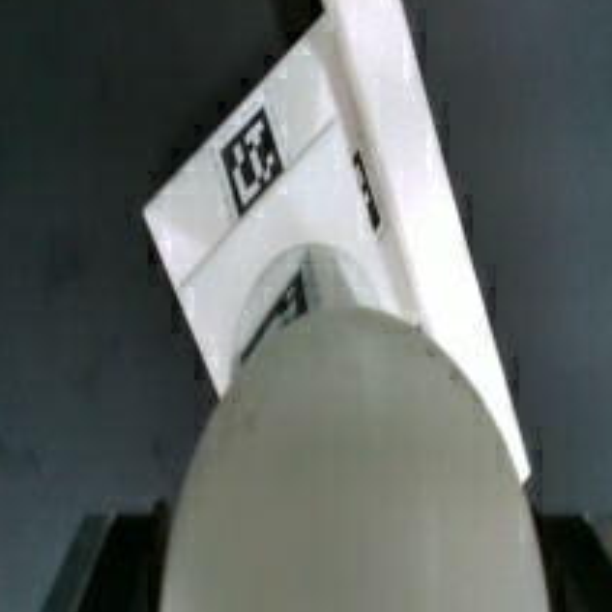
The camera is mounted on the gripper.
- how far between the spot at (68, 459) and the spot at (395, 30)
A: 17.3 cm B: 34.5 cm C: 8.7 cm
- A: 17.3 cm
- how far between the spot at (494, 184) and the spot at (256, 250)
A: 18.1 cm B: 12.3 cm
- B: 12.3 cm
- how far between the spot at (523, 195) and the spot at (442, 210)
A: 5.9 cm B: 13.8 cm C: 9.0 cm
- A: 5.9 cm
